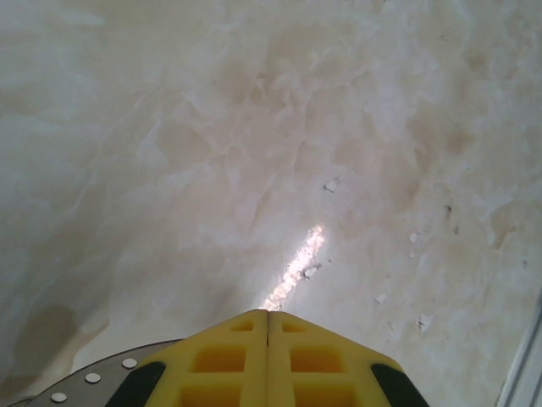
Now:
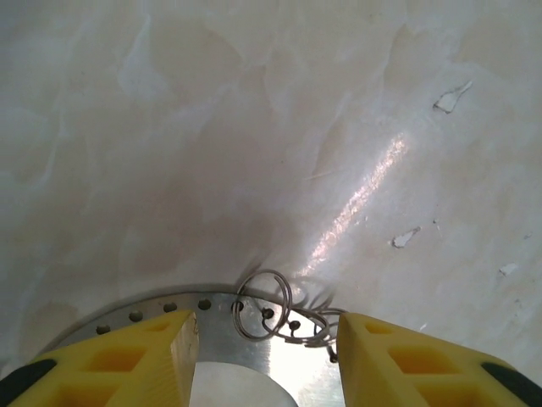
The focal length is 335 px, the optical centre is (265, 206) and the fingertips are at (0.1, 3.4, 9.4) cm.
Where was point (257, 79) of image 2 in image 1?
[220, 160]
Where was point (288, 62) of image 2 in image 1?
[239, 153]
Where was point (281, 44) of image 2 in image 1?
[235, 144]
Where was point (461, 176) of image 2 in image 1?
[344, 232]
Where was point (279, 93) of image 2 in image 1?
[232, 170]
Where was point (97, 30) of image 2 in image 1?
[128, 124]
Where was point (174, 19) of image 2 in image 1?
[174, 123]
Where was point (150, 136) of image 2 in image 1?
[150, 189]
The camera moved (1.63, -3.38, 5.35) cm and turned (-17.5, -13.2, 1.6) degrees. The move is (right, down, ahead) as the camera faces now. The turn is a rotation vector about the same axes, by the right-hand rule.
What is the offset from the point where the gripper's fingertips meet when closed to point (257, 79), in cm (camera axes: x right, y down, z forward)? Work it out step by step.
Match in image 1: (220, 160)
Lens distortion: small
Corrected for the turn = (220, 160) rotated by (17.5, 13.2, -1.6) degrees = (295, 48)
Parallax in x = 295 - 257 = 38 px
Pixels from centre = 295 - 265 = 30 px
Depth = (focal length * move right - pixels from centre * move ahead) / parallax = (335 * 1.63 - 30 * 5.35) / 38 = (546.05 - 160.5) / 38 = 385.55 / 38 = 10.1 cm
Right of the camera = (x - centre x) * depth / focal length = (257 - 265) * 10.1 / 335 = -0.2 cm
Down from the camera = (y - centre y) * depth / focal length = (79 - 206) * 10.1 / 335 = -3.8 cm
Offset = (right, down, depth) - fingertips = (-0.2, -3.8, 10.1) - (0.1, 3.4, 9.4) = (-0.3, -7.2, 0.7) cm
Between the fingers? no
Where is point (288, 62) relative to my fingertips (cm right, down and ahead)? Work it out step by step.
Match in image 1: (239, 153)
Lens distortion: small
Corrected for the turn = (239, 153) rotated by (17.5, 13.2, -1.6) degrees = (315, 37)
Parallax in x = 315 - 288 = 27 px
Pixels from centre = 315 - 265 = 50 px
Depth = (focal length * move right - pixels from centre * move ahead) / parallax = (335 * 1.63 - 50 * 5.35) / 27 = (546.05 - 267.5) / 27 = 278.55 / 27 = 10.3 cm
Right of the camera = (x - centre x) * depth / focal length = (288 - 265) * 10.3 / 335 = 0.7 cm
Down from the camera = (y - centre y) * depth / focal length = (62 - 206) * 10.3 / 335 = -4.4 cm
Offset = (right, down, depth) - fingertips = (0.7, -4.4, 10.3) - (0.1, 3.4, 9.4) = (0.6, -7.8, 0.9) cm
Between the fingers? no
